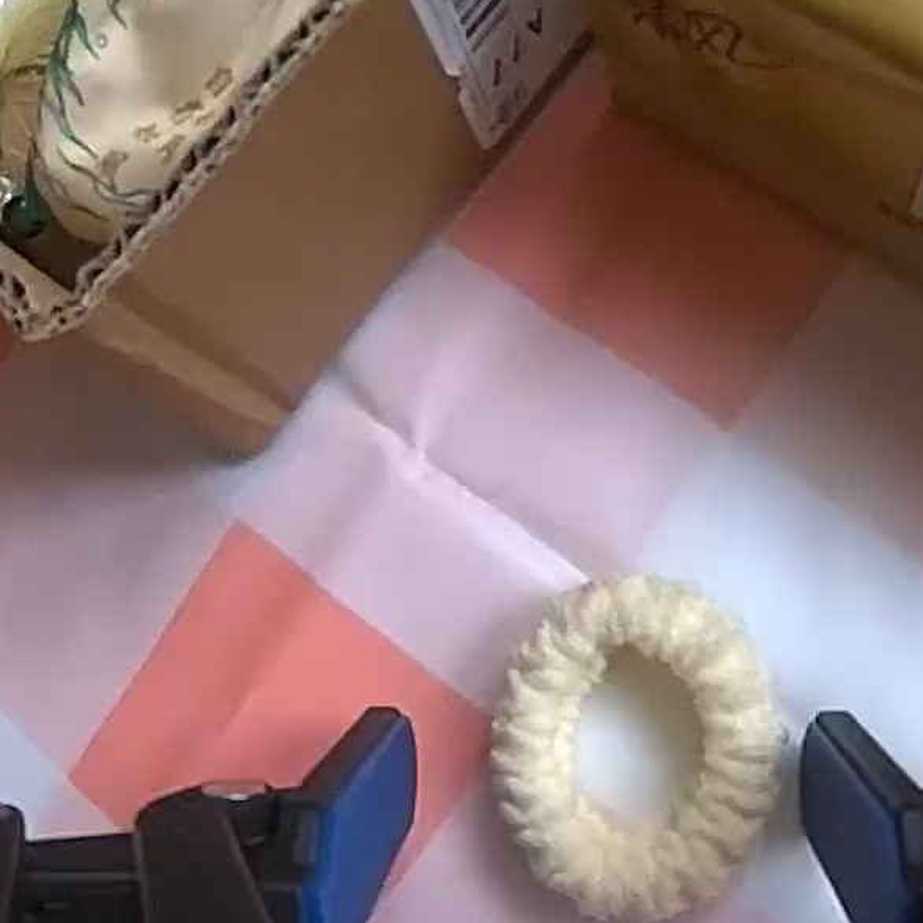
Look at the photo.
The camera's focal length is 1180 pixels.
If the centre marker had to be moved to sit on the cream knitted scrunchie, should the marker go left or right?
Right.
Going by the picture, should the cream knitted scrunchie be shifted right or left to make it less off-centre?
Left.
